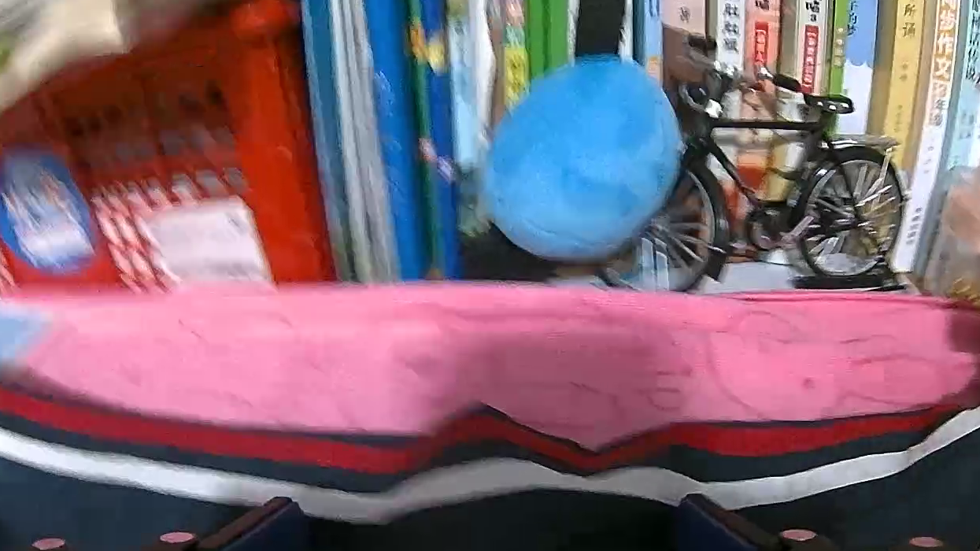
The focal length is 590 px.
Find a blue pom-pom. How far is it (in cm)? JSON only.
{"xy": [582, 160], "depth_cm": 17.9}
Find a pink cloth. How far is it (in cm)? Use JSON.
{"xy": [587, 366], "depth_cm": 19.7}
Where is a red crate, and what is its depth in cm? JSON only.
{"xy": [149, 160], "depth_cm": 21.7}
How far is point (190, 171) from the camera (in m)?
0.217
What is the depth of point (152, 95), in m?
0.194
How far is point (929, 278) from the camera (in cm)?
23.8
